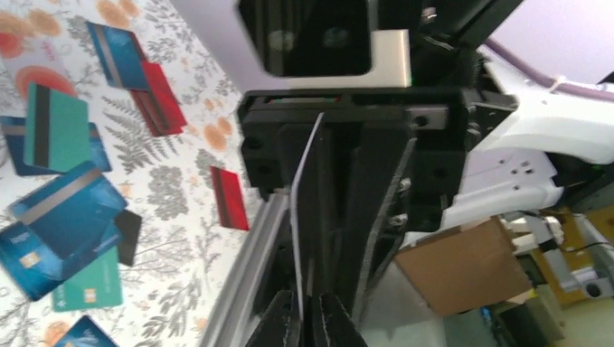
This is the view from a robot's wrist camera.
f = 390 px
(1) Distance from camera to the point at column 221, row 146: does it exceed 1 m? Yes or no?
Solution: No
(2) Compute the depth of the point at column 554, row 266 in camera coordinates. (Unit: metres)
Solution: Its depth is about 0.775 m.
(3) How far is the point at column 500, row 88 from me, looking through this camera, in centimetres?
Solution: Roughly 26.9 cm from the viewpoint.
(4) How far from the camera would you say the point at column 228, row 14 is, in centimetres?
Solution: Approximately 66.5 cm.
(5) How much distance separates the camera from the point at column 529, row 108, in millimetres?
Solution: Roughly 283 mm.
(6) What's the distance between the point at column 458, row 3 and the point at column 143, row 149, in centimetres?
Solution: Somewhere around 34.1 cm.
